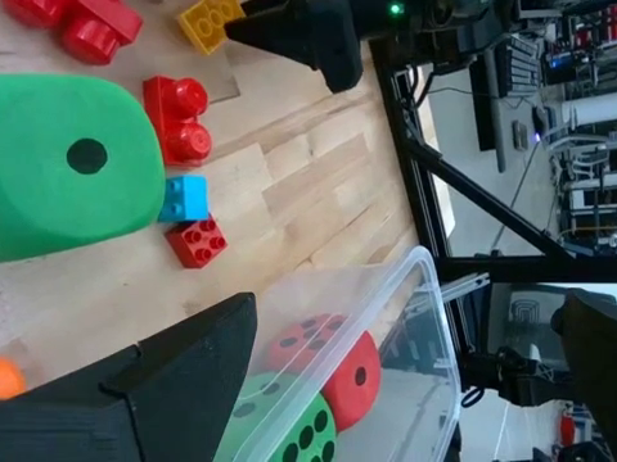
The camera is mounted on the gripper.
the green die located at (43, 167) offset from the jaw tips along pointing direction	7.9 centimetres
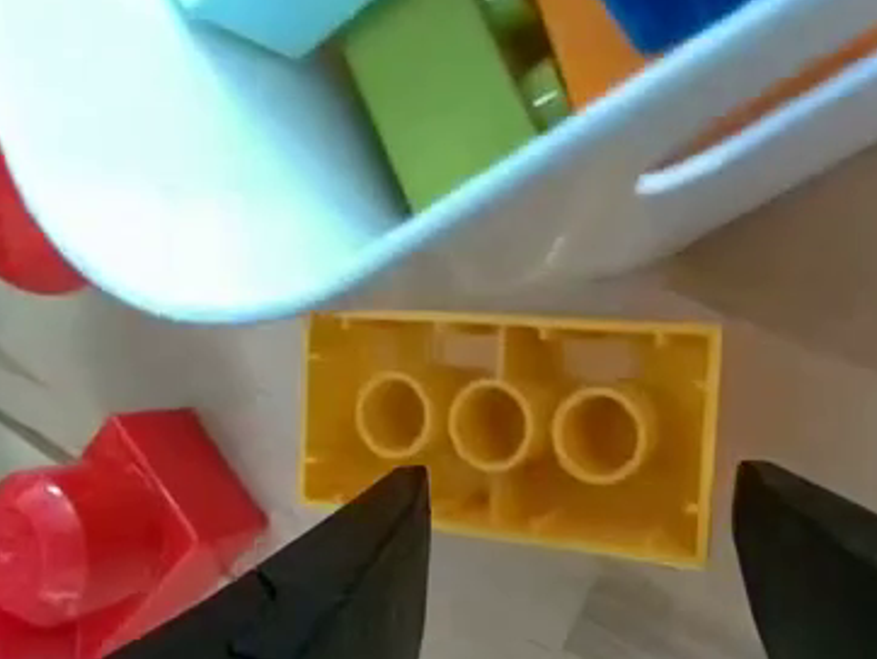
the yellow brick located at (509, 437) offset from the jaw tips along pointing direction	1.0 centimetres
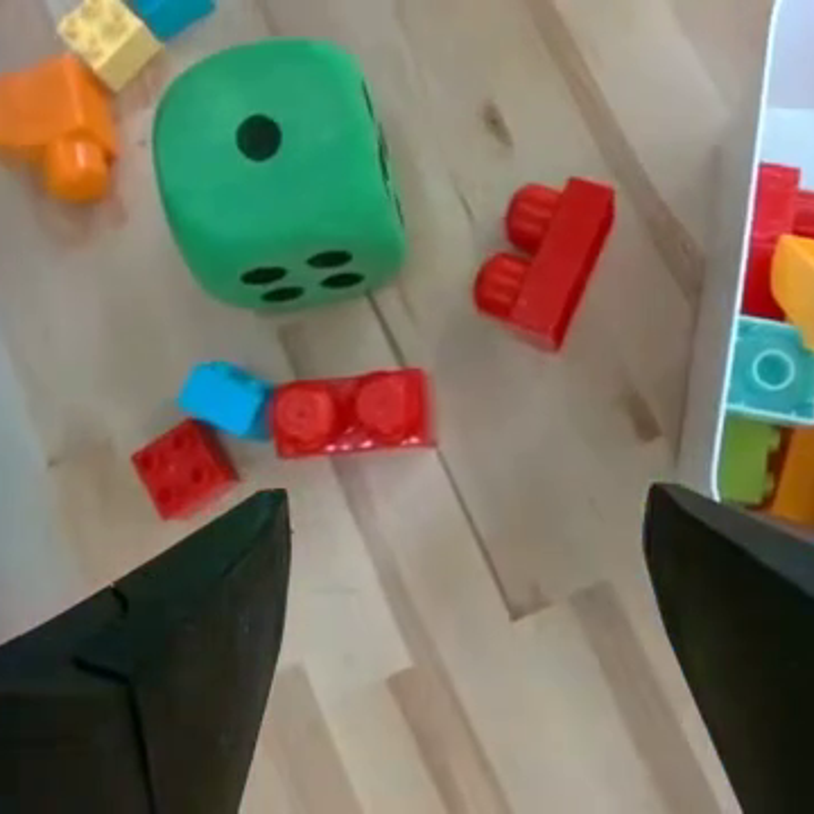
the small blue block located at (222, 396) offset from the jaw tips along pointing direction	18.0 centimetres
